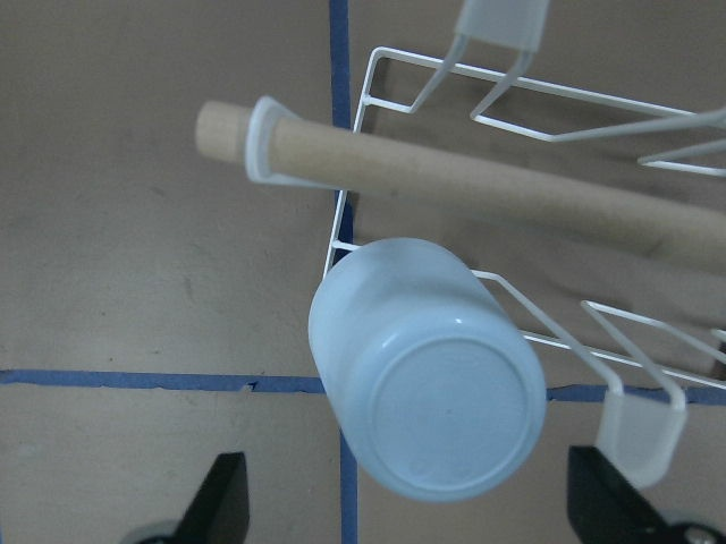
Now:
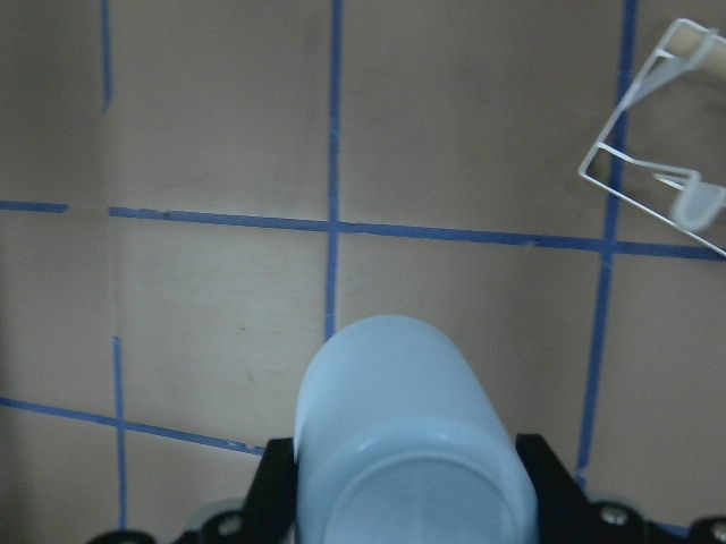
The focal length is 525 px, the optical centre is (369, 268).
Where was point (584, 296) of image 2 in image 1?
[321, 456]
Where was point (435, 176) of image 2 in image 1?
[104, 300]
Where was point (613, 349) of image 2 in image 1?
[367, 526]
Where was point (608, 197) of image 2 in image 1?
hidden
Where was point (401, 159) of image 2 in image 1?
[56, 277]
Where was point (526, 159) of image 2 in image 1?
[223, 273]
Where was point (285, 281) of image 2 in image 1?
out of view
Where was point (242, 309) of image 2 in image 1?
out of view
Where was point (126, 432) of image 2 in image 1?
out of view
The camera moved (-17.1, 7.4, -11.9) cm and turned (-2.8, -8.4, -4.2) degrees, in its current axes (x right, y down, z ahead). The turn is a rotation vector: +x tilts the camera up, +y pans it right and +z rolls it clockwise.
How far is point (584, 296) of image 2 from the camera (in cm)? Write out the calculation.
Same point in image 1: (321, 456)
Lens distortion: small
Corrected for the turn = (321, 456) rotated by (2.8, 8.4, 4.2) degrees = (386, 426)
Shift in x = 386 - 584 = -198 px
Pixels from centre = 386 - 369 = 17 px
Depth = (focal length · move right - pixels from centre · move ahead) / shift = (525 · (-17.1) - 17 · (-11.9)) / (-198) = (-8977.5 - (-202.3)) / (-198) = -8775.2 / (-198) = 44.3 cm
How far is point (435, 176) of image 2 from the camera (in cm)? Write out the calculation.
Same point in image 1: (104, 300)
Lens distortion: small
Corrected for the turn = (104, 300) rotated by (2.8, 8.4, 4.2) degrees = (194, 258)
Shift in x = 194 - 435 = -241 px
Pixels from centre = 194 - 369 = -175 px
Depth = (focal length · move right - pixels from centre · move ahead) / shift = (525 · (-17.1) - (-175) · (-11.9)) / (-241) = (-8977.5 - 2082.5) / (-241) = -11060 / (-241) = 45.9 cm
